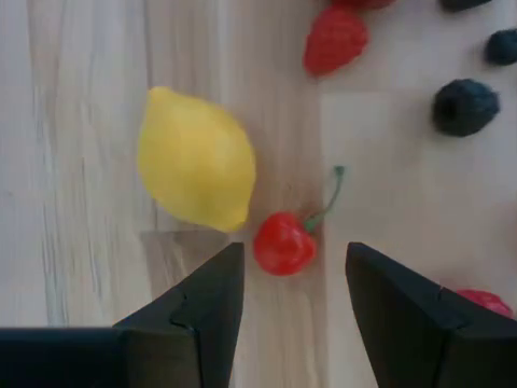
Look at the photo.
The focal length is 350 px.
Question: Confirm or deny: the yellow lemon is wider than 9 centimeters. Format: JSON
Answer: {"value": false}

Question: distance the green stem seen at [312, 223] and the strawberry seen at [334, 38]
[centimeters] Format: JSON
Answer: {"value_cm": 7.6}

Question: Find which of the yellow lemon and the green stem lies farther from the camera. Format: JSON
Answer: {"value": "green stem"}

